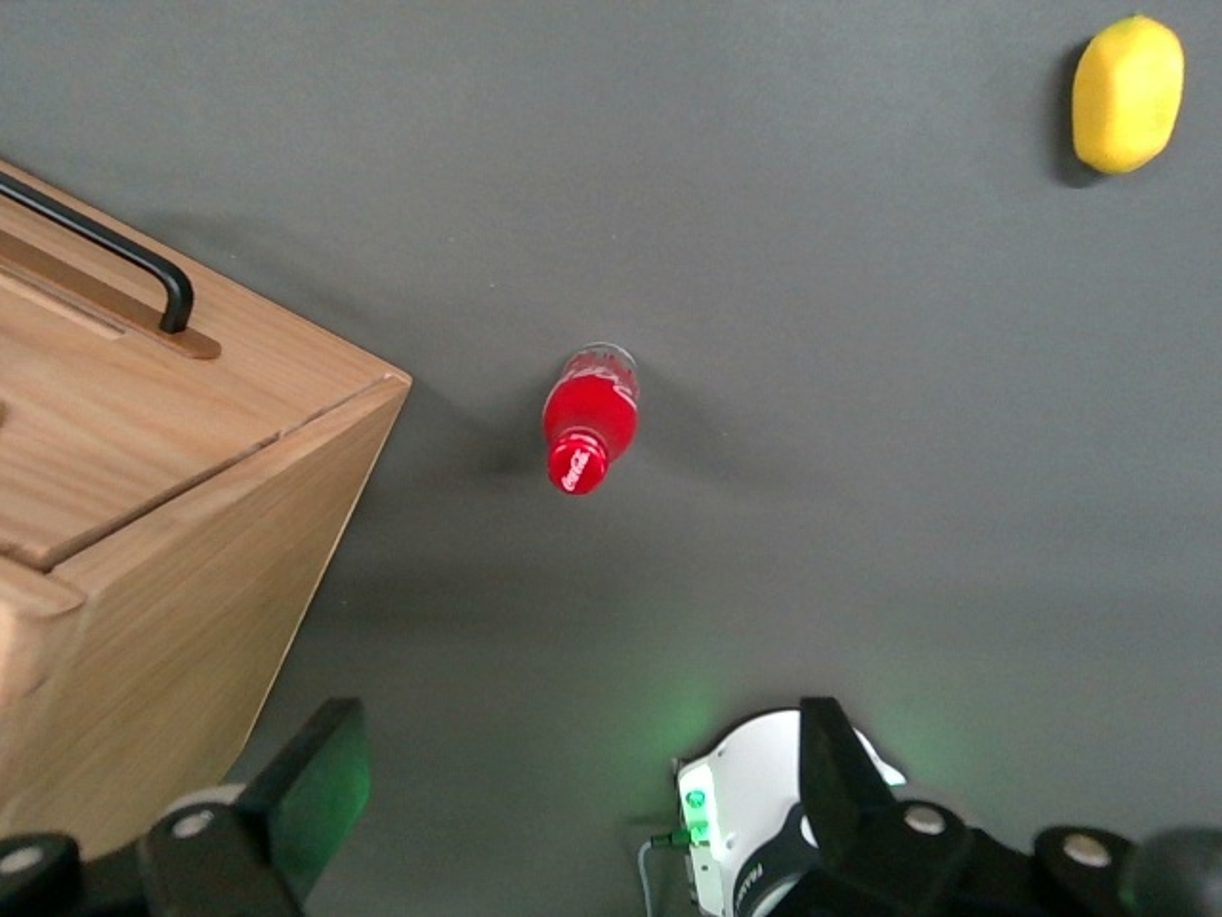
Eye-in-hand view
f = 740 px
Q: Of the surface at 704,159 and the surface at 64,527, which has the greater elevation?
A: It's the surface at 64,527.
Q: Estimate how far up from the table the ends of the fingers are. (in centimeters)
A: The drop is 37.2cm.
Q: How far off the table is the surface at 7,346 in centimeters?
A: Its height is 21.7cm.
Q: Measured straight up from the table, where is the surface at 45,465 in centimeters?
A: Its height is 27.8cm.
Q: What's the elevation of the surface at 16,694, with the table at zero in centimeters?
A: It's 33.8cm up.
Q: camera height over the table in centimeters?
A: The camera is at 50.1cm.
